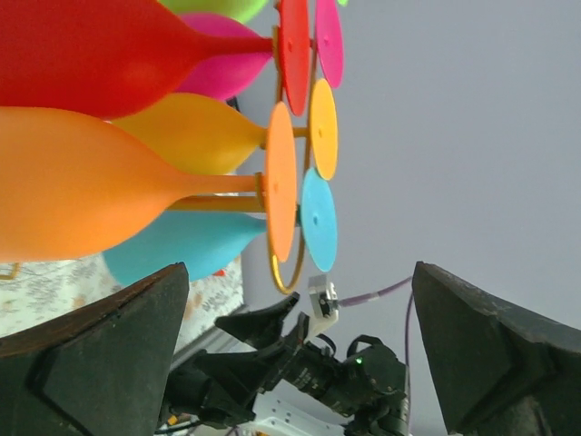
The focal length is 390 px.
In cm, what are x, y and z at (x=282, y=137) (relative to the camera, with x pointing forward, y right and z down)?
(20.1, -0.4, -4.1)

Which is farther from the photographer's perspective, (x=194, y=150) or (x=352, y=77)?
(x=352, y=77)

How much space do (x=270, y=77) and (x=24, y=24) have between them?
713mm

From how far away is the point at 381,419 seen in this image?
0.48 meters

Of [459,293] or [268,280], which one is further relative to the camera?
[268,280]

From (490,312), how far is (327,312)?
37.3 centimetres

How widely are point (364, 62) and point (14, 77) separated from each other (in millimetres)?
712

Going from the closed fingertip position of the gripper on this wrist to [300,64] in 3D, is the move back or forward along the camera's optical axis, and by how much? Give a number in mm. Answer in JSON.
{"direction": "forward", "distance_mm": 71}

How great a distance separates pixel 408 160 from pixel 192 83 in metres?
0.57

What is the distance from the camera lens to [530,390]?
7.0 cm

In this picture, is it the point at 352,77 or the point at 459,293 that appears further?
the point at 352,77

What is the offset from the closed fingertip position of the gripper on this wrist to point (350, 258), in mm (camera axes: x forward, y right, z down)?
(719, 131, 70)

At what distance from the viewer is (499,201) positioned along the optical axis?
754mm

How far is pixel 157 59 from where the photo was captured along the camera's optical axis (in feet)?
0.69

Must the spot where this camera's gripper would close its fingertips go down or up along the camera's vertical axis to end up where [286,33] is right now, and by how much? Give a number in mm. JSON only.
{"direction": "up", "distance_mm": 113}

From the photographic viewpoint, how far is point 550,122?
27.95 inches

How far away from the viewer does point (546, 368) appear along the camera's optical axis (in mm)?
65

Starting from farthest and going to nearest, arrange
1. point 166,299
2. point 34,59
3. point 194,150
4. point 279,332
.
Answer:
point 279,332
point 194,150
point 34,59
point 166,299

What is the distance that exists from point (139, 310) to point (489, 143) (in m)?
0.79

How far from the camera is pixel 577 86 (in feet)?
2.26

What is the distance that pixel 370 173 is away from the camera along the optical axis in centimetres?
82.8

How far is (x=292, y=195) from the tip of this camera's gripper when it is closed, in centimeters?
7.2

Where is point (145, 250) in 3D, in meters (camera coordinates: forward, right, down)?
(0.296, -0.108, 0.024)

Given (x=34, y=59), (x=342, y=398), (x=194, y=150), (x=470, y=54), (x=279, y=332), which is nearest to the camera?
(x=34, y=59)

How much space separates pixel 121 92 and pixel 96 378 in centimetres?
17.0

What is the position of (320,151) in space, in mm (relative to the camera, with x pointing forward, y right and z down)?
(295, 23, -50)

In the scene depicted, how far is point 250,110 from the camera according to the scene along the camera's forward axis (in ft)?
2.93
